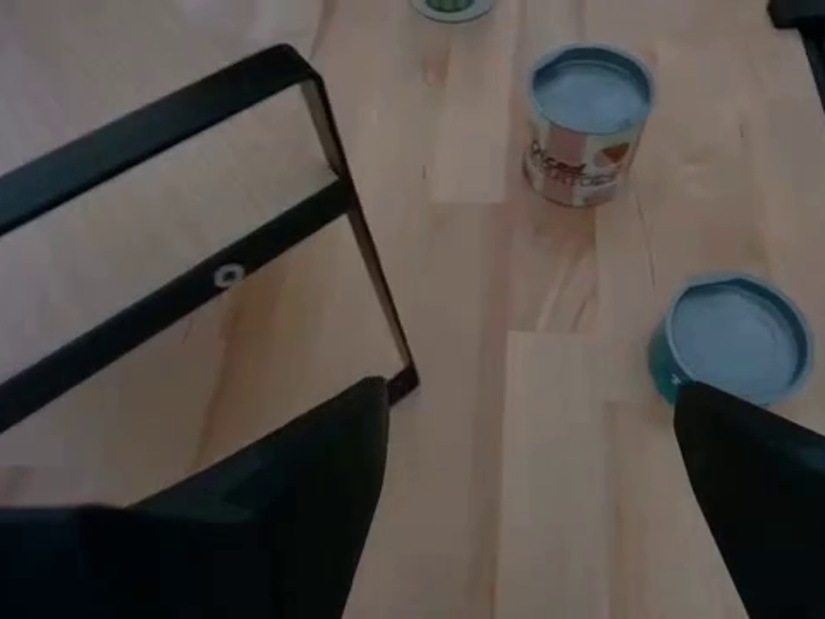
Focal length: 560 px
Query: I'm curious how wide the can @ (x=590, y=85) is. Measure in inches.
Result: 2.1
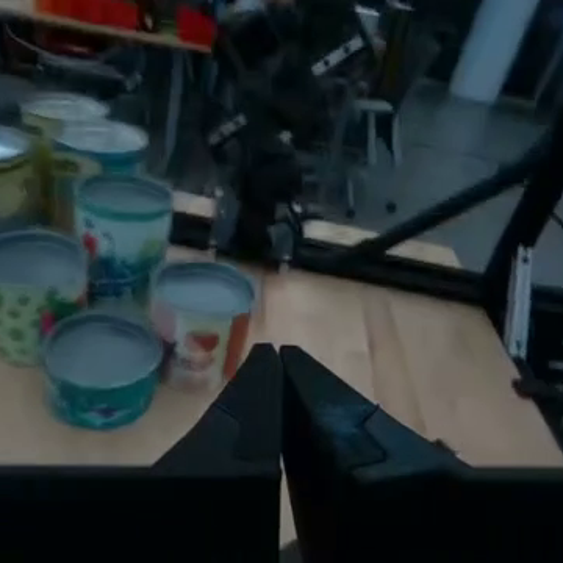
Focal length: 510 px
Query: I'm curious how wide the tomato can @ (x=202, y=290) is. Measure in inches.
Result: 2.1
